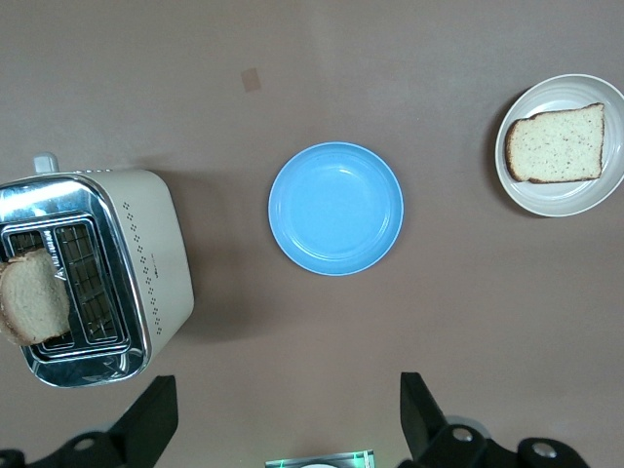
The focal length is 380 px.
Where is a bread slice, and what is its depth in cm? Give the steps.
Pixel: (551, 146)
Edges: (505, 148), (602, 140)
Apparent span = √((602 − 505)² + (148 − 140)²) = 97 px
True span ≈ 13.6 cm
Depth = focal length × true span ÷ apparent span = 380 × 13.6 ÷ 97 = 53.3 cm
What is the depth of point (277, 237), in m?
0.568
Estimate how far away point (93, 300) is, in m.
0.438
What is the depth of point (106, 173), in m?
0.455
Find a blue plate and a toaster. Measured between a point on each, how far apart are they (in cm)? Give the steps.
Blue plate: pixel (336, 199), depth ≈ 57.1 cm
Toaster: pixel (107, 226), depth ≈ 40.7 cm
Difference across the image ≈ 26.2 cm
Depth difference = 57.1 − 40.7 = 16.4 cm
Straight-line distance = √(difference across the image² + depth difference²) = √(26.2² + 16.4²) = 30.9 cm
